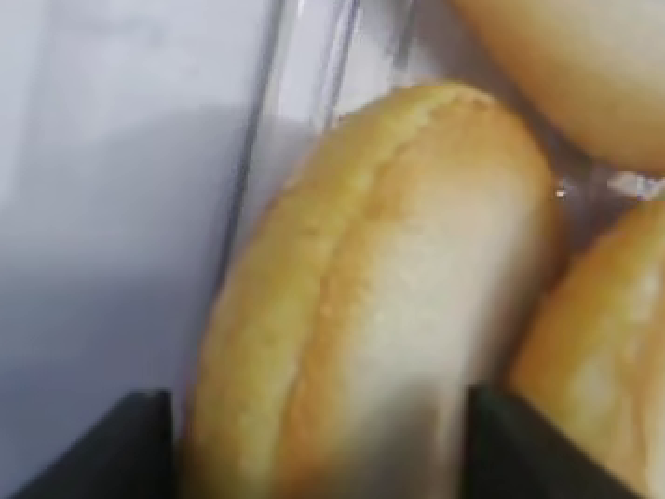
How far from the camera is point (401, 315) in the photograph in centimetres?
11.6

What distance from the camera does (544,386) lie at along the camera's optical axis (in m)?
0.129

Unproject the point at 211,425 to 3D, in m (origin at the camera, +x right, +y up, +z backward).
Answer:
(-0.014, -0.020, -0.104)

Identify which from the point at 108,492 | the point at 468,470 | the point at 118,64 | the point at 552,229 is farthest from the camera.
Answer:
the point at 118,64

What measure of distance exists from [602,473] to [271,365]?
3.7 centimetres

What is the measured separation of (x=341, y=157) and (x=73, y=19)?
0.077 metres

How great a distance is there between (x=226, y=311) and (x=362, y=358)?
0.017 metres

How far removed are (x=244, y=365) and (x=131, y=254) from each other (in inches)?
3.12

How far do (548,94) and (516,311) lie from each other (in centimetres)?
4.2

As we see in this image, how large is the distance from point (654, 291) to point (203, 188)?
0.086 m

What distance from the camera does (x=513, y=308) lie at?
139 millimetres

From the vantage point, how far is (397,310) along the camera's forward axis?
0.115 m

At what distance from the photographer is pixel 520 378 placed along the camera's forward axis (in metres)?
0.134

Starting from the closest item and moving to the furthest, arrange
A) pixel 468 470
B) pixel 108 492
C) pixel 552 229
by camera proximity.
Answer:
1. pixel 108 492
2. pixel 468 470
3. pixel 552 229

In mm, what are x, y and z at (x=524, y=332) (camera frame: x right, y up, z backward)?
(30, -13, -142)

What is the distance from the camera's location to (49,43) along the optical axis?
16.9 centimetres

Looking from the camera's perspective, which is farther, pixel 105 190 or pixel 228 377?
pixel 105 190

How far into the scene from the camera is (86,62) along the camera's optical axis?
0.170 m

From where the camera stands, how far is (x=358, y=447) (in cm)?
11.2

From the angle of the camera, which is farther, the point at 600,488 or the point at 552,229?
the point at 552,229

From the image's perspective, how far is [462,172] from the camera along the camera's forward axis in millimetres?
128

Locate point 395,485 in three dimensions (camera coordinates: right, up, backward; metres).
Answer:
(0.008, -0.031, -0.120)

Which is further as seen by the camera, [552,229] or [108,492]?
[552,229]
